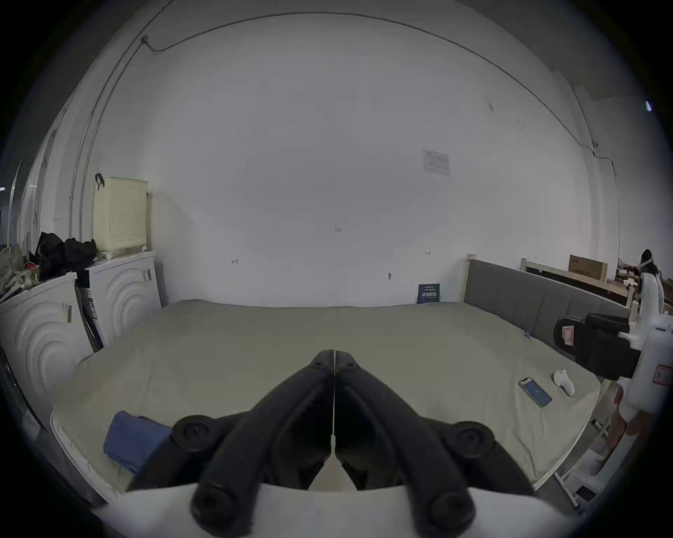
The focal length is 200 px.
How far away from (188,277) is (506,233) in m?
2.51

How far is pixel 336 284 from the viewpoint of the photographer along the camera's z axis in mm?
1220

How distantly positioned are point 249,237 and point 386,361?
99.3 cm

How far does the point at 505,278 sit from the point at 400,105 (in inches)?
51.29

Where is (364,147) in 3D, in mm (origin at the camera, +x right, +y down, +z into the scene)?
(167, -755, 1077)

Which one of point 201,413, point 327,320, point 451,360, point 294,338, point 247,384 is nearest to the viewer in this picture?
point 201,413

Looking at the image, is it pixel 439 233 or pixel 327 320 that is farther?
pixel 439 233

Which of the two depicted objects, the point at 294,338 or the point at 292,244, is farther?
the point at 292,244

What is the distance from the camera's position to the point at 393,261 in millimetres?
1233

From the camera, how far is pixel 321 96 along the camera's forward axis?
0.97m

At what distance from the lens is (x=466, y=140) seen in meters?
1.11

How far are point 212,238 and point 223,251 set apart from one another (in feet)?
0.37

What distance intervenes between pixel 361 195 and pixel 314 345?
0.87 meters

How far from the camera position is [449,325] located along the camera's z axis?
89.5cm

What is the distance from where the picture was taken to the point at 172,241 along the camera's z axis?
1.06m

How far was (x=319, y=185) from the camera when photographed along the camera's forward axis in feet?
3.61

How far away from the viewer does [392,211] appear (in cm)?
117.3

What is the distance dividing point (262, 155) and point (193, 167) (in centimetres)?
50.2

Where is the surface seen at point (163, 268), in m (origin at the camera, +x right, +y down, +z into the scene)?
(-1.258, -0.010, 1.085)

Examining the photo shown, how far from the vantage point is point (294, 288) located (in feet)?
3.93

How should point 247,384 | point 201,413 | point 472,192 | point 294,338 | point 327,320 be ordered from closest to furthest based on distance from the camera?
point 201,413
point 247,384
point 294,338
point 327,320
point 472,192

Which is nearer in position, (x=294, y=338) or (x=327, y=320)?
(x=294, y=338)

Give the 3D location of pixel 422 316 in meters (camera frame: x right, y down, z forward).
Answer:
(0.478, 0.261, 1.022)
